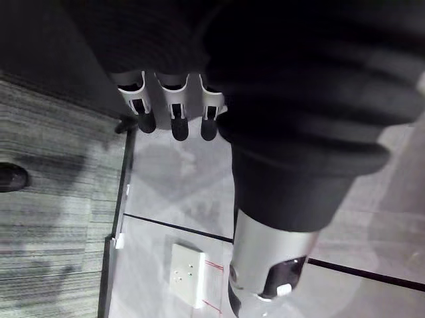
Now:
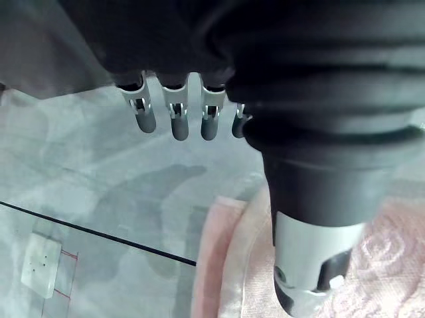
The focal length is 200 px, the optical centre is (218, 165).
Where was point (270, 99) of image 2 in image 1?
on the gripper
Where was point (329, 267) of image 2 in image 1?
on the gripper
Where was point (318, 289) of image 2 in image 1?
on the gripper
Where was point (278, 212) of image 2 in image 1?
on the gripper
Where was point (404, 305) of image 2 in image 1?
out of view
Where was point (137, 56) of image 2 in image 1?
on the gripper
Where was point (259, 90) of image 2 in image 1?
on the gripper
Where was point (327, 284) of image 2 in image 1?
on the gripper
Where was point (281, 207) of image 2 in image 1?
on the gripper
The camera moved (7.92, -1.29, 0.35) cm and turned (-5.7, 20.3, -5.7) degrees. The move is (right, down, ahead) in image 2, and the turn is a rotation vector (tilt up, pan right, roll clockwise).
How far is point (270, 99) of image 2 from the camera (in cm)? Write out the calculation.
In image 1: it moves with the camera, so can't triangulate
Depth by eye ≈ 5.2 cm
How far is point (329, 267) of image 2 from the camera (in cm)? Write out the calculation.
In image 1: it moves with the camera, so can't triangulate
Depth by eye ≈ 7.1 cm
